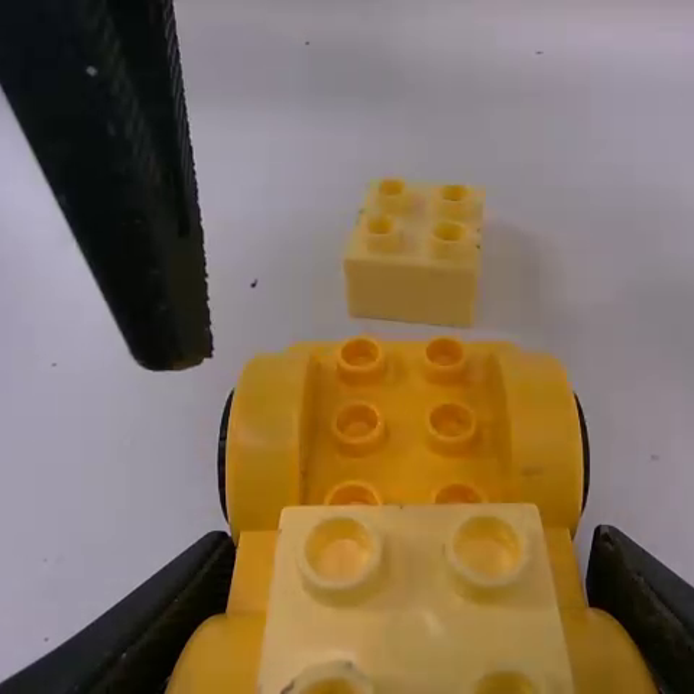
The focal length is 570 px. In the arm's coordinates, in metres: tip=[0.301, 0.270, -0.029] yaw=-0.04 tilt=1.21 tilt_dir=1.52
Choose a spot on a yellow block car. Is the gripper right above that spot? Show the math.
Yellow block car: at (405, 441)
Spot straight below the gripper: (410, 561)
Gap right in the image ≈ -0.002 m
Gap up in the image ≈ 0.016 m
Image right, in the arm's axes = (cos(yaw), sin(yaw)) = (cos(-0.04), sin(-0.04)) = (0.999, -0.040)
Image up, in the arm's axes = (-sin(yaw), cos(yaw)) = (0.040, 0.999)
Move = gap right × image right + gap up × image up = -0.002 × (0.999, -0.040) + 0.016 × (0.040, 0.999) = (-0.001, 0.016) m
Goal = tip + move = (0.301, 0.270) + (-0.001, 0.016) = (0.300, 0.286) m
Length of the move = √((-0.001)² + 0.016²) = 0.016 m
Lined up (within 0.02 m)? 0.016 < 0.02, so yes
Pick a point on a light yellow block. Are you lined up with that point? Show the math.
Light yellow block: at (412, 284)
Spot straight below the gripper: (410, 561)
Gap right in the image ≈ 0.000 m
Gap up in the image ≈ 0.069 m
Image right, in the arm's axes = (cos(yaw), sin(yaw)) = (cos(-0.04), sin(-0.04)) = (0.999, -0.040)
Image up, in the arm's axes = (-sin(yaw), cos(yaw)) = (0.040, 0.999)
Move = gap right × image right + gap up × image up = 0.000 × (0.999, -0.040) + 0.069 × (0.040, 0.999) = (0.003, 0.069) m
Goal = tip + move = (0.301, 0.270) + (0.003, 0.069) = (0.304, 0.339) m
Length of the move = √(0.003² + 0.069²) = 0.069 m
Lined up (within 0.02 m)? 0.069 ≥ 0.02, so no
